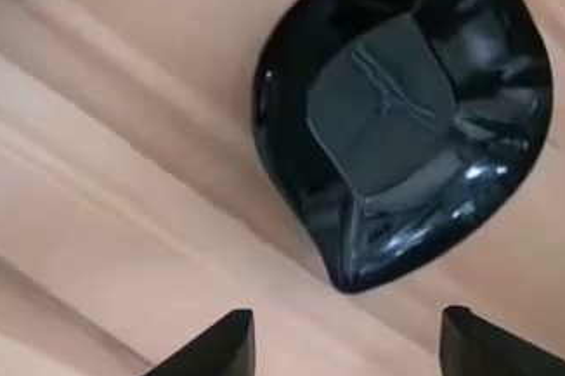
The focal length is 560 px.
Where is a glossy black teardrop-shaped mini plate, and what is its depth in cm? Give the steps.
Location: (406, 85)
Endpoints: (266, 168), (538, 33)
Size in pixels = sqrt((538 - 266)^2 + (168 - 33)^2) = 304 px
Real size: about 8.1 cm
Distance from the camera = focal length * real size / size in pixels = 560 * 8.1 / 304 = 14.9 cm
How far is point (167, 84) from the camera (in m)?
0.16
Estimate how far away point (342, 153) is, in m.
0.14
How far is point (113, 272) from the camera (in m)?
0.17
